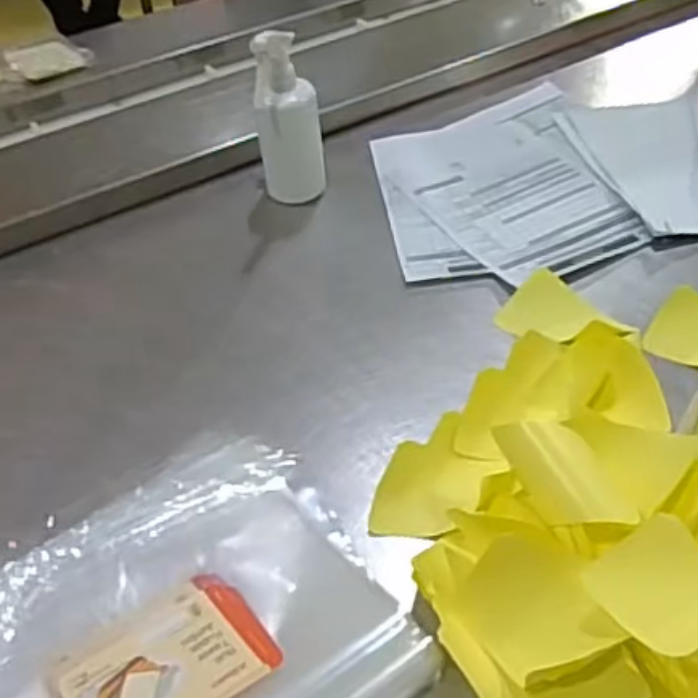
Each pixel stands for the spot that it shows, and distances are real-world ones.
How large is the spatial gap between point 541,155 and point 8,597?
2.578 feet

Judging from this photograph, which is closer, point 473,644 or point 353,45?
point 473,644

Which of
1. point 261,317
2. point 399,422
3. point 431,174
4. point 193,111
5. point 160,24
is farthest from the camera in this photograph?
point 160,24

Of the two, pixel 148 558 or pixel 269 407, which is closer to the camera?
pixel 148 558

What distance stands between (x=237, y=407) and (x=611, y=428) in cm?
34.6

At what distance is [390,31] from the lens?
4.461 ft

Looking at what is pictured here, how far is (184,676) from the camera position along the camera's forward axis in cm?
61.8

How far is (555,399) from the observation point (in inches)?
31.42

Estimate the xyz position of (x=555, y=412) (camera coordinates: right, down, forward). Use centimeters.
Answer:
(18.3, 5.6, 79.1)

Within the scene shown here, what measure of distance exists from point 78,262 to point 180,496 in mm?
411

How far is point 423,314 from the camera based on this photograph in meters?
0.952

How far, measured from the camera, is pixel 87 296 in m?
1.007

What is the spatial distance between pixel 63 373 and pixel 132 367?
0.228 ft

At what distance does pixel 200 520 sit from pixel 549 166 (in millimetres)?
633

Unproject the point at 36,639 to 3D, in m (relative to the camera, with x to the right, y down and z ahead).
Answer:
(-0.225, 0.209, 0.656)

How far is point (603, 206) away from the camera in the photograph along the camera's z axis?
3.358ft

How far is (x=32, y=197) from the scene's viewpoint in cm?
124.6

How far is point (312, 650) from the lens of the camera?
629 mm

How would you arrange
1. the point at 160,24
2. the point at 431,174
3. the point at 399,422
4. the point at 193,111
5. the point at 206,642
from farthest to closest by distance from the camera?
1. the point at 160,24
2. the point at 193,111
3. the point at 431,174
4. the point at 399,422
5. the point at 206,642

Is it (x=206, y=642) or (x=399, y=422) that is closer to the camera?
(x=206, y=642)

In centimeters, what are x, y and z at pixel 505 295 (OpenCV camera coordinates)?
(16.6, -5.7, 94.9)

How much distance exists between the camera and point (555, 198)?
1047 millimetres

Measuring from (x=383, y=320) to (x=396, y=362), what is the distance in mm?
56
